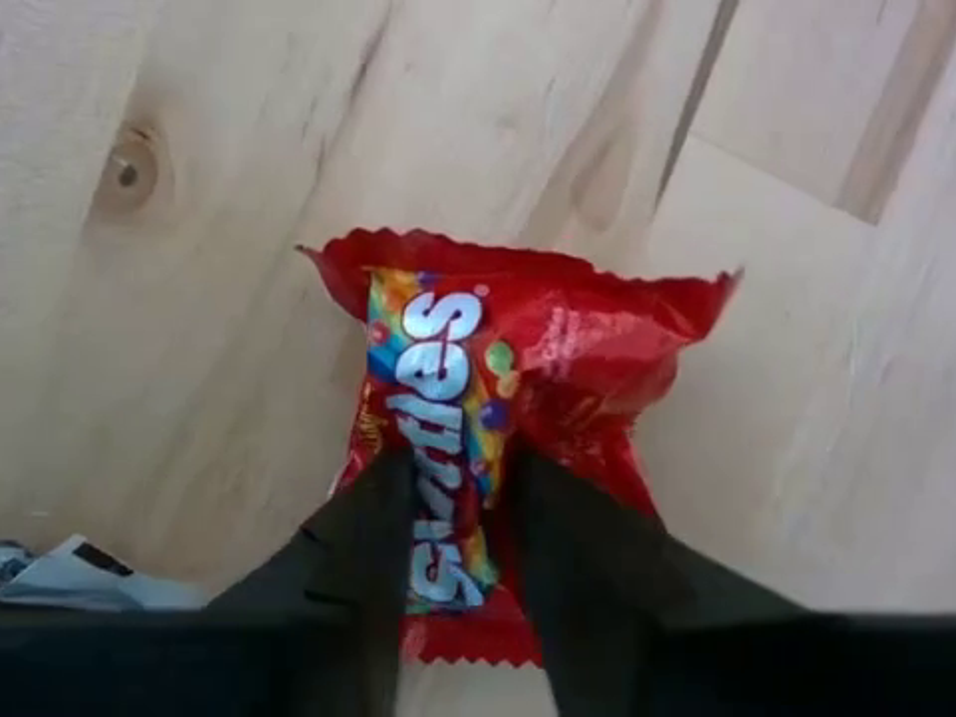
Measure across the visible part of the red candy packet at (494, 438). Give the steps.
Actual span ≈ 6.4 cm
Edges: (463, 658), (521, 249)
Apparent span = √((521 - 463)² + (658 - 249)²) = 413 px
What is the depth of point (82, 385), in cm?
9.6
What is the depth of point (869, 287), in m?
0.116
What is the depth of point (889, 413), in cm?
12.0
